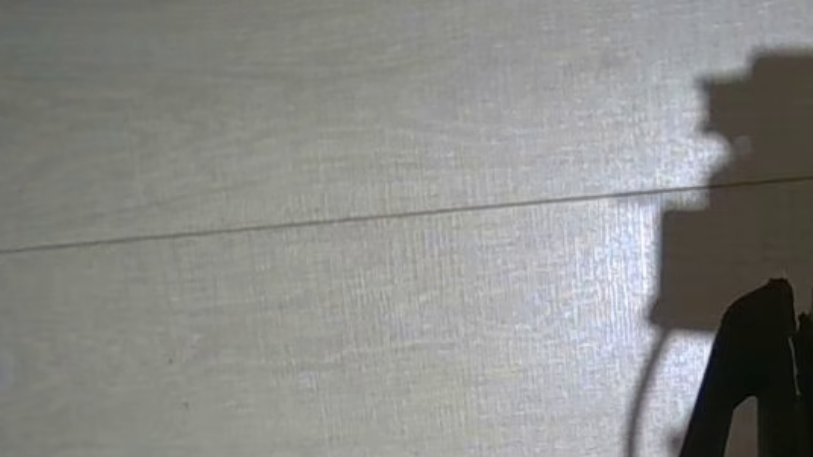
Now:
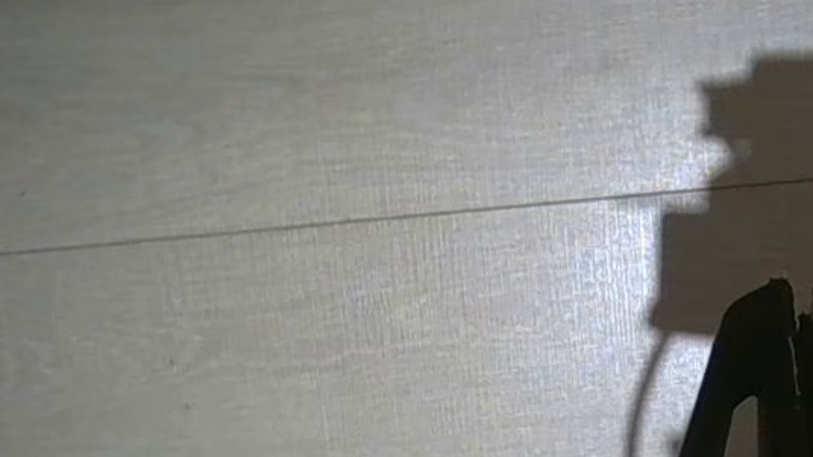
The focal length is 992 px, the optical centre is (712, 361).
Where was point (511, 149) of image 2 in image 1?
[511, 147]
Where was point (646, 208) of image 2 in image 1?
[646, 206]
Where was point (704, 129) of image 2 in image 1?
[704, 127]
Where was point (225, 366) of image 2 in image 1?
[224, 364]
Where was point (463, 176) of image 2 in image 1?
[462, 174]
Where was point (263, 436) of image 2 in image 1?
[262, 434]
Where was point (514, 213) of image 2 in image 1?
[514, 211]
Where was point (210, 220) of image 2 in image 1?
[208, 218]
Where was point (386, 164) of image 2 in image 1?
[385, 162]
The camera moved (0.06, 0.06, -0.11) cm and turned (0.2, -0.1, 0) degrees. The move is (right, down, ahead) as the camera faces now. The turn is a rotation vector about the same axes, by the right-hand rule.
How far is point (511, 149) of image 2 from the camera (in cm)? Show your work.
Match in image 1: (511, 147)
Lens distortion: small
Without the rotation = (511, 147) rotated by (-0.2, 0.1, 0) degrees = (513, 151)
Parallax in x = 513 - 511 = 2 px, too small to triangulate
Depth by eye ≈ 52.1 cm
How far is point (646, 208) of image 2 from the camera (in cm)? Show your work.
Match in image 1: (646, 206)
Lens distortion: small
Without the rotation = (646, 206) rotated by (-0.2, 0.1, 0) degrees = (648, 210)
Parallax in x = 648 - 646 = 2 px, too small to triangulate
Depth by eye ≈ 52.5 cm
